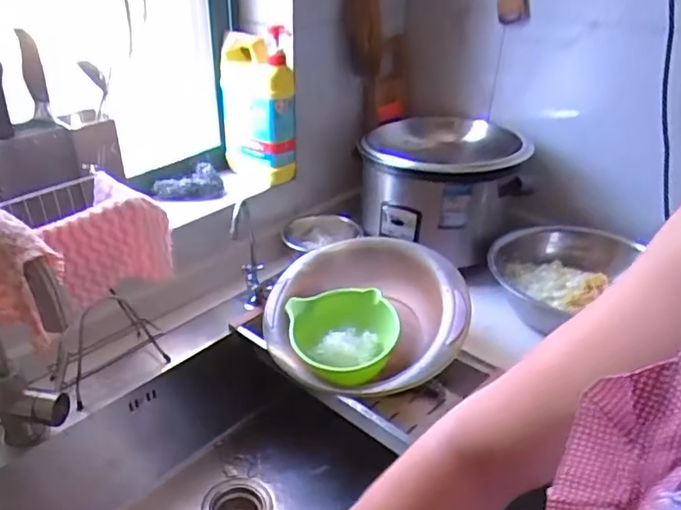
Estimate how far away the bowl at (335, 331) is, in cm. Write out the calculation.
Edges: (288, 334), (400, 334)
True size ≈ 16.8 cm
Size in the image = 400 − 288 = 112 px
Focal length ≈ 590 px
Depth = focal length × true size ÷ size in the image = 590 × 16.8 ÷ 112 = 88.5 cm
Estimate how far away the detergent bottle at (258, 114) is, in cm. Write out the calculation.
Edges: (267, 28), (278, 185)
True size ≈ 26.5 cm
Size in the image = √((278 − 267)² + (185 − 28)²) = 157 px
Depth = focal length × true size ÷ size in the image = 590 × 26.5 ÷ 157 = 99.6 cm
